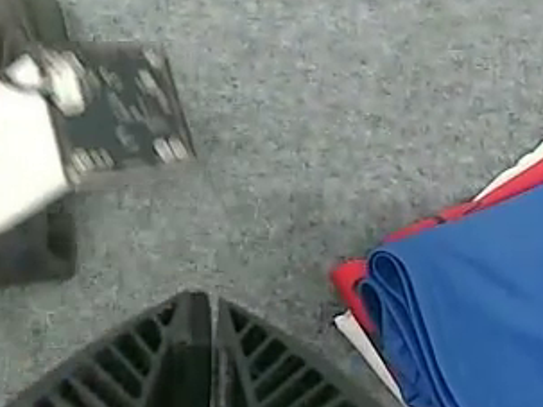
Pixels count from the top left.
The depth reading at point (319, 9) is 0.454 m.
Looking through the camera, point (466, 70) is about 0.466 m away.
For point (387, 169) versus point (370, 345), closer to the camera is point (370, 345).
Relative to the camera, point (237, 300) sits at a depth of 0.369 m.
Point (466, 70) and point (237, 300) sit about 0.201 m from each other.
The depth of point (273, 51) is 0.433 m.
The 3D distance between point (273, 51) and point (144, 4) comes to 0.072 m.
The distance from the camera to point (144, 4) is 0.422 m.
